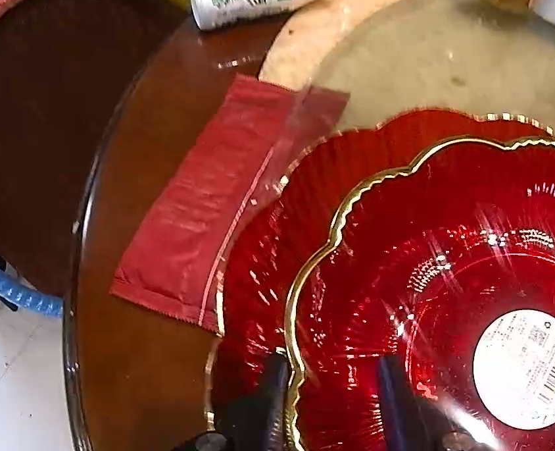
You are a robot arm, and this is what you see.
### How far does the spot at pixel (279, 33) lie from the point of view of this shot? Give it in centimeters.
About 34.9 centimeters from the camera.

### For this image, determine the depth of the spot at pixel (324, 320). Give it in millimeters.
The camera is 118 millimeters from the spot at pixel (324, 320).

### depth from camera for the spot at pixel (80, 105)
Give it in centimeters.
The depth is 92.2 centimeters.

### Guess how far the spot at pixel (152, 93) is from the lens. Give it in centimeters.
I'd estimate 31.0 centimeters.

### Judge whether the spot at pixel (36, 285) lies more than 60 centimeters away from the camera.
Yep.

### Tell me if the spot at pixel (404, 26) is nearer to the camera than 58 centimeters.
Yep.

